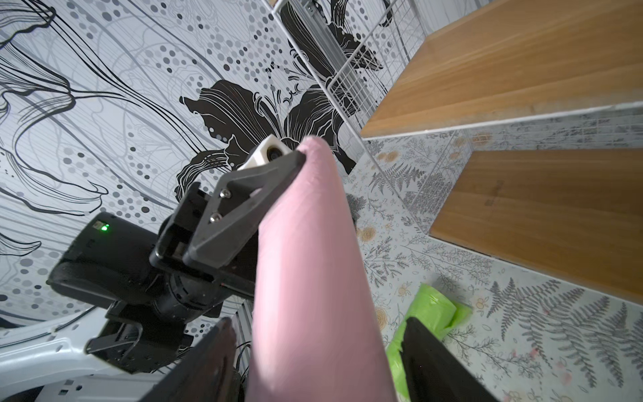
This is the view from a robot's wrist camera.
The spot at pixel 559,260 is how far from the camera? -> 279 mm
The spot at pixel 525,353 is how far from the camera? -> 263 mm
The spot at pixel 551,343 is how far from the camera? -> 254 mm
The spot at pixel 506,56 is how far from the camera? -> 196 mm
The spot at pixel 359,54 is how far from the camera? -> 654 mm
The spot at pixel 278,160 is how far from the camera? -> 140 mm
